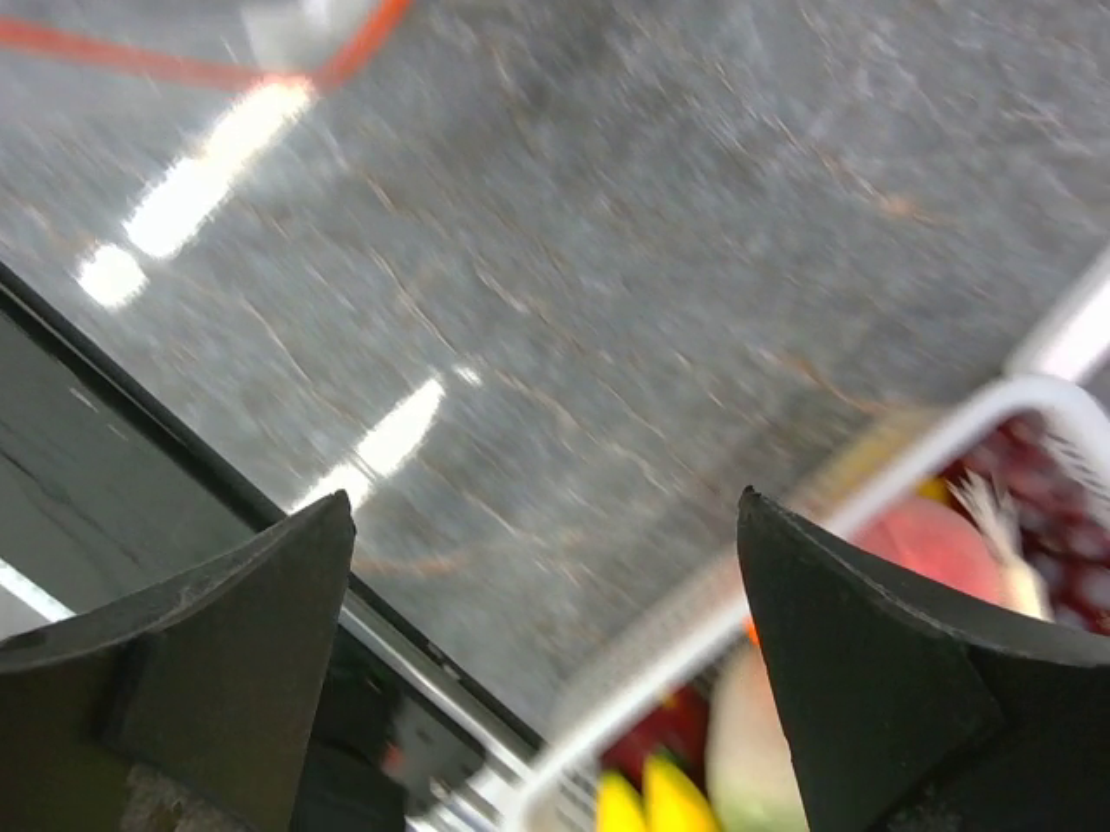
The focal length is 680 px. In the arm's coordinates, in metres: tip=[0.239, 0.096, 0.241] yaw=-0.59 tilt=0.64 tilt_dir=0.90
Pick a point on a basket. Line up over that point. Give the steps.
Basket: pixel (677, 645)
Going straight down, the gripper lands at: (522, 358)
Gap right in the picture ~ 0.068 m
Gap up in the picture ~ -0.123 m
Picture right, in the arm's axes = (cos(yaw), sin(yaw)) = (cos(-0.59), sin(-0.59)) = (0.831, -0.556)
Picture up, in the arm's axes = (-sin(yaw), cos(yaw)) = (0.556, 0.831)
Move = gap right * picture right + gap up * picture up = 0.068 * (0.831, -0.556) + (-0.123) * (0.556, 0.831) = (-0.012, -0.140) m
New position = tip + move = (0.239, 0.096) + (-0.012, -0.140) = (0.227, -0.044) m
Length of the move = sqrt((-0.012)**2 + (-0.140)**2) = 0.141 m
Lined up before the move (within 0.02 m)? 0.141 >= 0.02, so no
